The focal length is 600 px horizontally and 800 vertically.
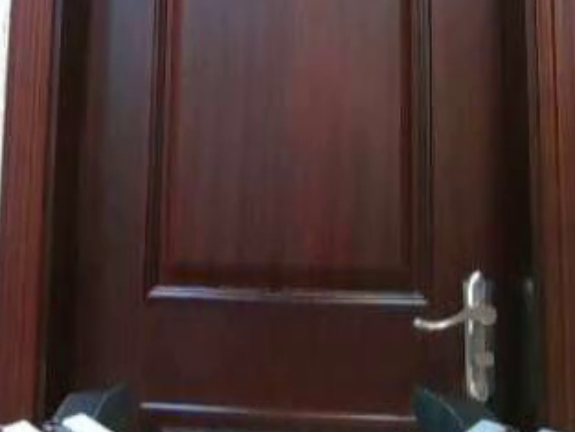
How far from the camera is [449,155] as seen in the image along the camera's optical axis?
37.18 inches

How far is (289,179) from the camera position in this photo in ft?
3.096

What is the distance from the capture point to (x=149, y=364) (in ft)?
2.994

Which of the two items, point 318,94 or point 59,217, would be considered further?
point 318,94

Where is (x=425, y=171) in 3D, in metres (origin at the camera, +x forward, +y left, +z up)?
(0.942, -0.210, 0.052)

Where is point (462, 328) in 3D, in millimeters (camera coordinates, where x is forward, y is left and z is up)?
(917, -258, -124)

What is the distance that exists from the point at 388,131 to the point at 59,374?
574 mm

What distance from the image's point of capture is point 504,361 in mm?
906

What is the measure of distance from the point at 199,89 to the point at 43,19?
0.820 ft

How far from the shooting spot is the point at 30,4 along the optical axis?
85.3cm

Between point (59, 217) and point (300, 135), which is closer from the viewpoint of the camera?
point (59, 217)

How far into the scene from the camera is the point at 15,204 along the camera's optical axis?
82.6 centimetres

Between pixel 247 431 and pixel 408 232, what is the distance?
0.334m

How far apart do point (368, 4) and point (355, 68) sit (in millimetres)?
83

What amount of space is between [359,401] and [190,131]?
0.409 meters

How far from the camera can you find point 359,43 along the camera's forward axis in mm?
964

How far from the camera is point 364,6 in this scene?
0.970 meters

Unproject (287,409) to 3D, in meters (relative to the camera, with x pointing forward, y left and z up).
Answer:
(0.908, 0.002, -0.217)

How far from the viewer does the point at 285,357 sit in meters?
0.915

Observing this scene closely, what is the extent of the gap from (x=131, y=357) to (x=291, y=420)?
0.837 feet

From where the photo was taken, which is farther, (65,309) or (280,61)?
(280,61)
